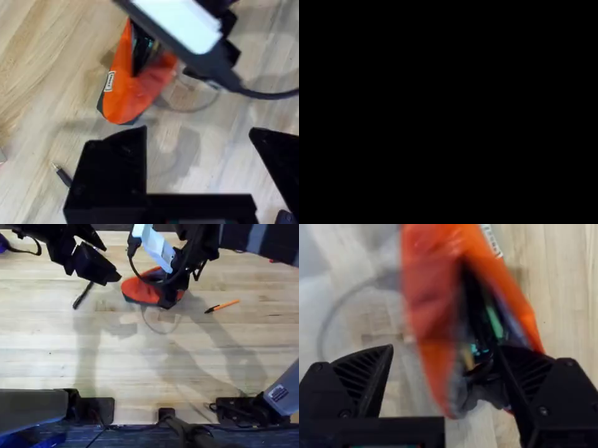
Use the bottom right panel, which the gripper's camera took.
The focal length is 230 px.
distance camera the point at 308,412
4.3 inches
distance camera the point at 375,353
6.5 inches
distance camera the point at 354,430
3.8 inches
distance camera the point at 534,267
9.9 inches
